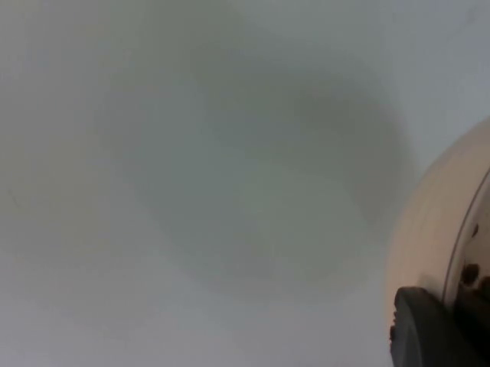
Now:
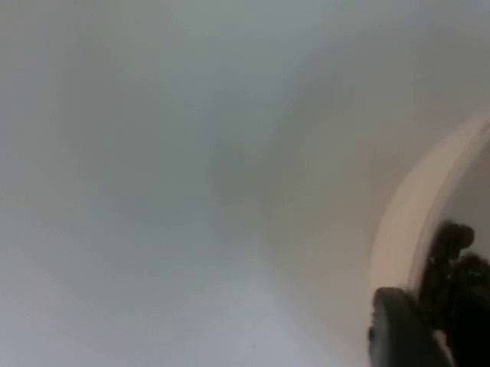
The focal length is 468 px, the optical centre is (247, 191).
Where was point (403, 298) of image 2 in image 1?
on the gripper
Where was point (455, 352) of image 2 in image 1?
on the gripper
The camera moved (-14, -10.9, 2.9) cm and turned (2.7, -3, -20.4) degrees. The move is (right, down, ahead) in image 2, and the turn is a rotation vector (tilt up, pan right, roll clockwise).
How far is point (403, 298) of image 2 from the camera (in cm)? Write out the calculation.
Match in image 1: it moves with the camera, so can't triangulate
Depth ≈ 11.0 cm
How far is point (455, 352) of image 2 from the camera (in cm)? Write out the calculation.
Match in image 1: it moves with the camera, so can't triangulate
Depth ≈ 11.0 cm
